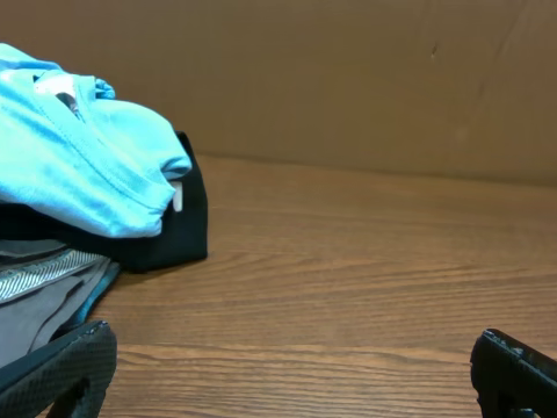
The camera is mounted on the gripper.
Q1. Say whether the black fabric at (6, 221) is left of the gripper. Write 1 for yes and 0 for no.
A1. 1

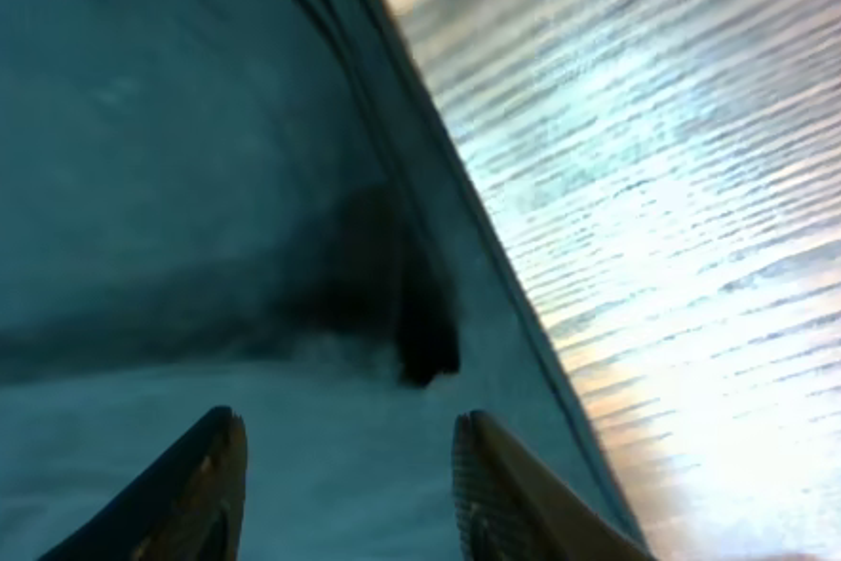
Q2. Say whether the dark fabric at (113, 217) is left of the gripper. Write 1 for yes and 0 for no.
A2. 1

